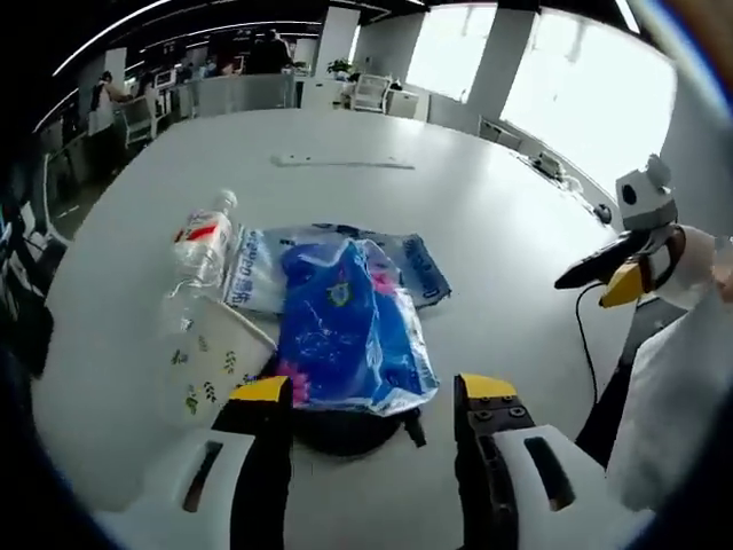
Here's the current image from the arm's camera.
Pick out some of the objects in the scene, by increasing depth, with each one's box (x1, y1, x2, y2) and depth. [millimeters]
white paper cup: [160, 298, 275, 427]; 110 mm
black round object: [292, 410, 403, 457]; 134 mm
blue plastic package: [278, 239, 439, 416]; 157 mm
clear plastic bottle: [164, 189, 237, 332]; 171 mm
white blue plastic bag: [224, 223, 450, 314]; 209 mm
white plastic strip: [271, 154, 416, 170]; 412 mm
white cabinet: [301, 78, 347, 110]; 2366 mm
green potted plant: [326, 58, 353, 78]; 2500 mm
white office chair: [350, 74, 392, 113]; 2553 mm
white cabinet: [386, 89, 419, 119]; 2720 mm

